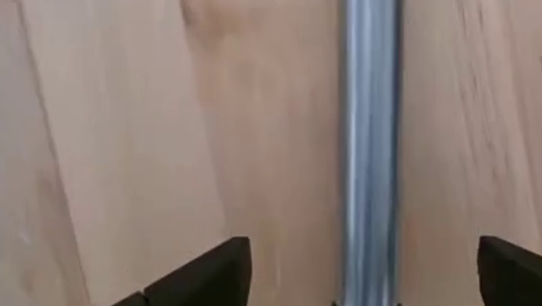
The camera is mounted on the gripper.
Prompt: Would the silver shaft at (366, 113) be more than 20 cm from the camera in this shot?
a: No
b: Yes
Response: a: No

Prompt: Which is farther out, the spot at pixel (491, 302) or the spot at pixel (256, 266)?
a: the spot at pixel (256, 266)
b: the spot at pixel (491, 302)
Response: a: the spot at pixel (256, 266)

Prompt: I need the actual distance from the spot at pixel (352, 93) to the silver shaft at (366, 113), not the on-screen one.
Response: 0.7 cm

Prompt: How long would a straight line from the spot at pixel (112, 177) to the spot at pixel (256, 266) be?
a: 9.7 cm
b: 5.1 cm
Response: b: 5.1 cm

Prompt: If I'm looking through this camera, how far away is the spot at pixel (128, 274)?
a: 25.7 cm
b: 13.5 cm
Response: b: 13.5 cm

Prompt: Let me know the depth of the spot at pixel (425, 208).
a: 12.7 cm
b: 19.6 cm
Response: a: 12.7 cm

